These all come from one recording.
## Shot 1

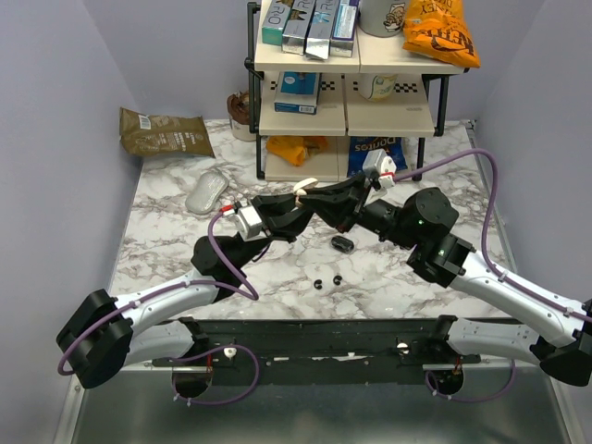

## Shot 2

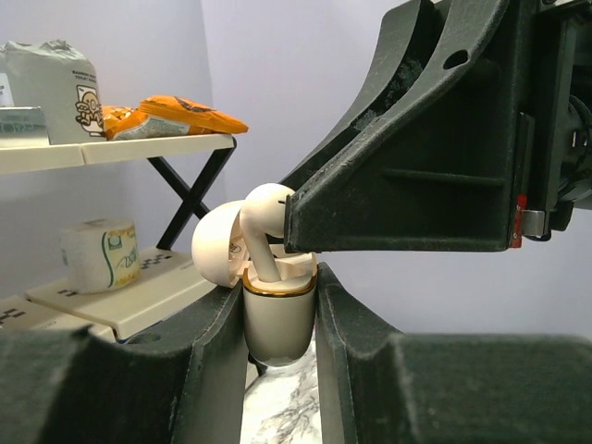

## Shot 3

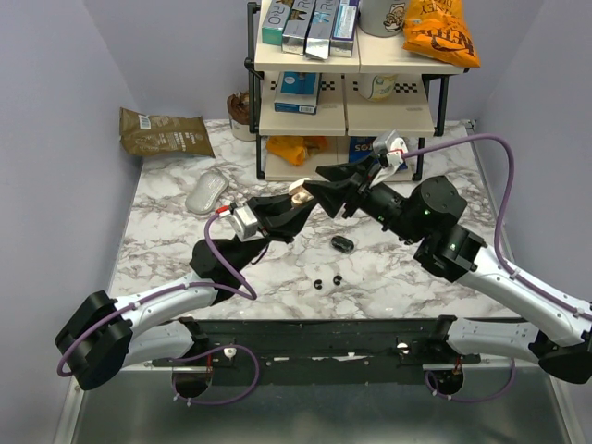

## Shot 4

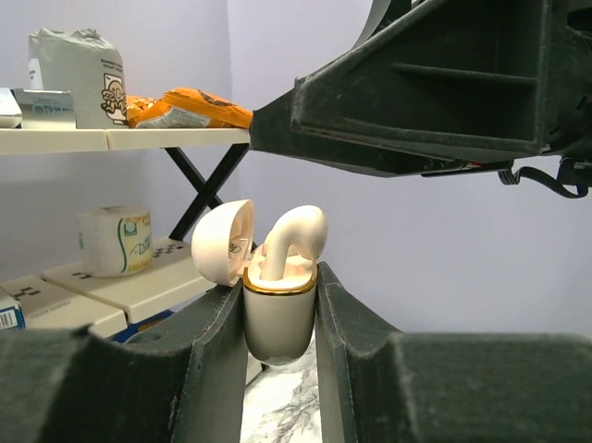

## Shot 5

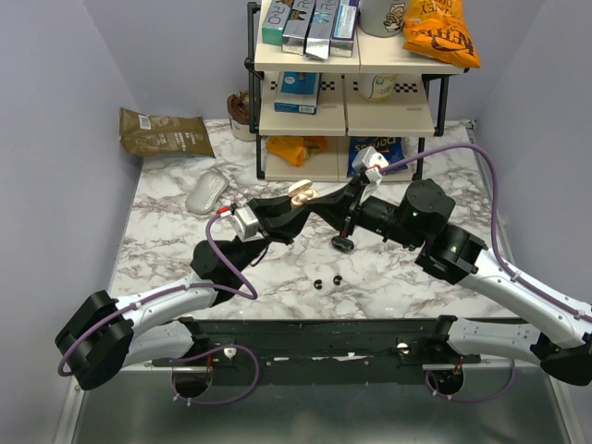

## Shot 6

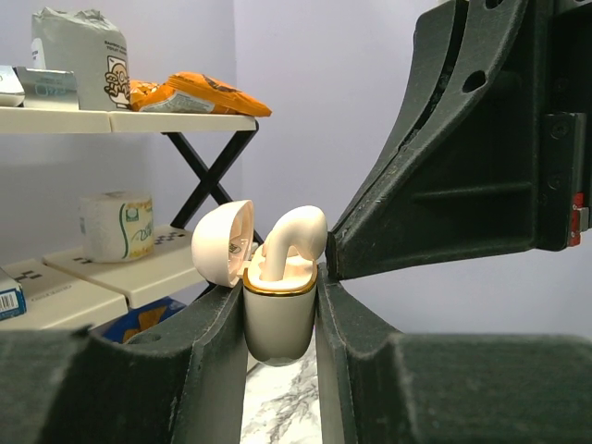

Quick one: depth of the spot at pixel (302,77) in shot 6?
Roughly 80.1 cm from the viewpoint.
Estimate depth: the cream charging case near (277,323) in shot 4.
About 10.6 cm from the camera.
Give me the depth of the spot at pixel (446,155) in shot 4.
About 12.6 cm from the camera.
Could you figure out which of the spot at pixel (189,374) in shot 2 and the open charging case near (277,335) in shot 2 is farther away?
I'd go with the open charging case near (277,335) in shot 2.
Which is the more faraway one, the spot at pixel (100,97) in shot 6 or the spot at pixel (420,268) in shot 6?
Probably the spot at pixel (420,268) in shot 6.
